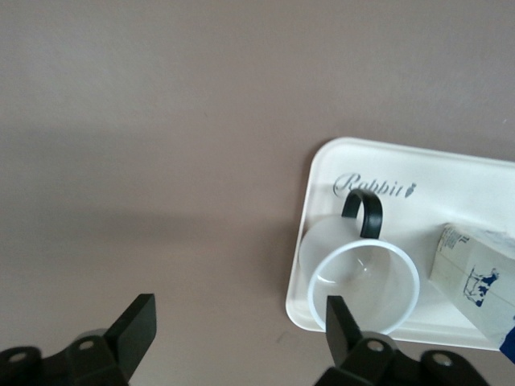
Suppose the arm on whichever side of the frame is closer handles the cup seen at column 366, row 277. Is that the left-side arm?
No.
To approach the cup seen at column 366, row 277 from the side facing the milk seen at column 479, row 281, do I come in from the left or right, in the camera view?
Right.
